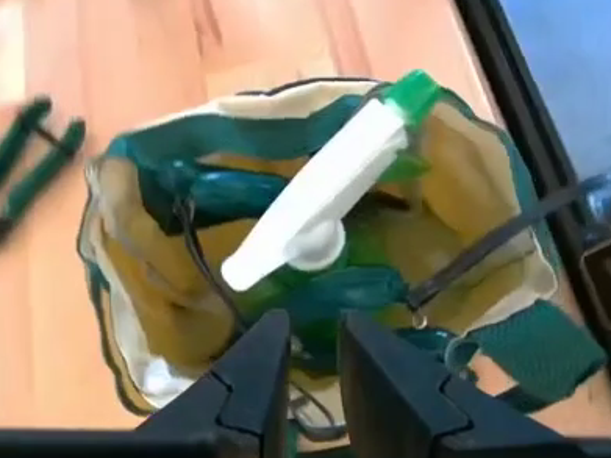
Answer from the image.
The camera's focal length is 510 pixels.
Operator: Report the distance the spray bottle at <324, 191> lies ahead of the fingertips along the gripper's heading.
Options: 3.5 centimetres | 6.2 centimetres
Robot: 6.2 centimetres
Operator: With depth held fixed, what translation aligns the gripper with the spray bottle at <324, 191>?
Robot: 0.9 centimetres right, 1.5 centimetres up
